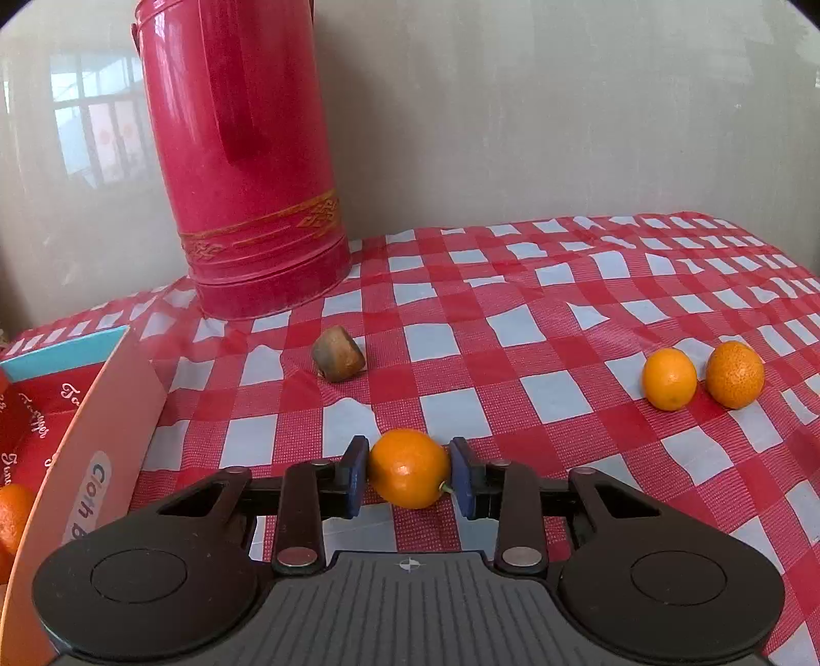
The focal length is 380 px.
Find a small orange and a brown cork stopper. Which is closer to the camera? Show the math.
Small orange: pixel (408, 469), depth ≈ 12.8 cm
Brown cork stopper: pixel (339, 354), depth ≈ 20.4 cm
Compare the depths: 12.8 < 20.4
Closer: small orange
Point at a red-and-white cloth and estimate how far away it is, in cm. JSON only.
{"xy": [513, 318], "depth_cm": 25.1}
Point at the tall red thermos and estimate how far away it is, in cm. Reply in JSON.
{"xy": [246, 154], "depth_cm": 21.7}
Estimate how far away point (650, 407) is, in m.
0.175
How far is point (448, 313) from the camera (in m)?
0.264
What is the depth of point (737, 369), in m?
0.151
